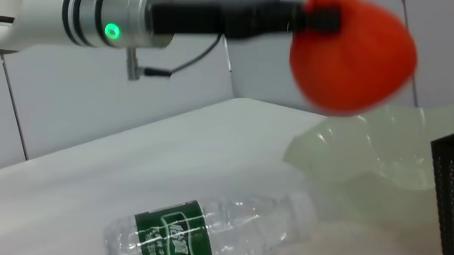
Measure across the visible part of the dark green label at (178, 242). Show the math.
Physical size ≈ 5.3 cm
Endpoints: (142, 250), (208, 236)
Apparent size = √((208 − 142)² + (250 − 236)²) = 67 px
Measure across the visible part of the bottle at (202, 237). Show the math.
Physical size ≈ 17.0 cm
Endpoints: (105, 246), (309, 229)
Apparent size = √((309 − 105)² + (246 − 229)²) = 205 px
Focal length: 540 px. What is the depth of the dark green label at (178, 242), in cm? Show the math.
Depth = focal length × physical size / apparent size = 540 × 5.3 / 67 = 42.7 cm
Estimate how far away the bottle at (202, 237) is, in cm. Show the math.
Depth = focal length × physical size / apparent size = 540 × 17.0 / 205 = 44.8 cm
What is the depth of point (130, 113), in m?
0.975
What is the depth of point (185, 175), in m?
0.689
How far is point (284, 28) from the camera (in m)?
0.426
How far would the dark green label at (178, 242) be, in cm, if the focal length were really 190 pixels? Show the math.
Depth = focal length × physical size / apparent size = 190 × 5.3 / 67 = 15.0 cm
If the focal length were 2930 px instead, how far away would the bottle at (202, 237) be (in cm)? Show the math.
Depth = focal length × physical size / apparent size = 2930 × 17.0 / 205 = 243.0 cm
